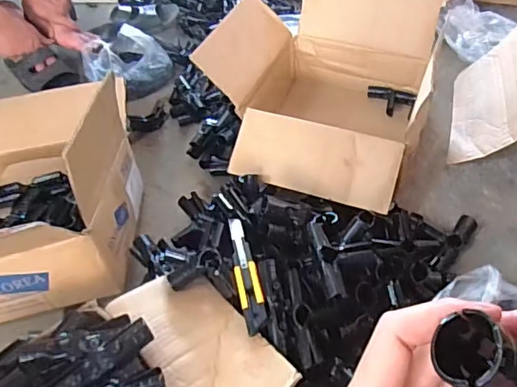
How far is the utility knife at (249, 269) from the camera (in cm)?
75.9
